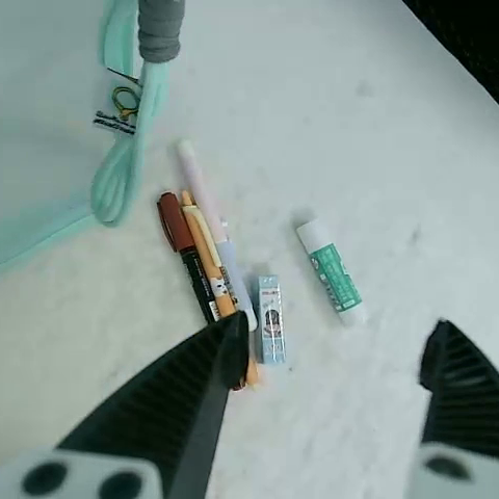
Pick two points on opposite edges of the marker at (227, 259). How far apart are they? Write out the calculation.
Physical span ≈ 14.5 cm
Edges: (181, 140), (255, 328)
Apparent span = sqrt((255 - 181)^2 + (328 - 140)^2) = 202 px
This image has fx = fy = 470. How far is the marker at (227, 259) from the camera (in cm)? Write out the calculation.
Distance from the camera = focal length * physical span / apparent span = 470 * 14.5 / 202 = 33.7 cm
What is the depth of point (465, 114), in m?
0.42
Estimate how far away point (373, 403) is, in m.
0.34
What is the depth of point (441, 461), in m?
0.07
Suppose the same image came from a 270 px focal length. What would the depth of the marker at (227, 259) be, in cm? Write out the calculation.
Distance from the camera = focal length * physical span / apparent span = 270 * 14.5 / 202 = 19.4 cm
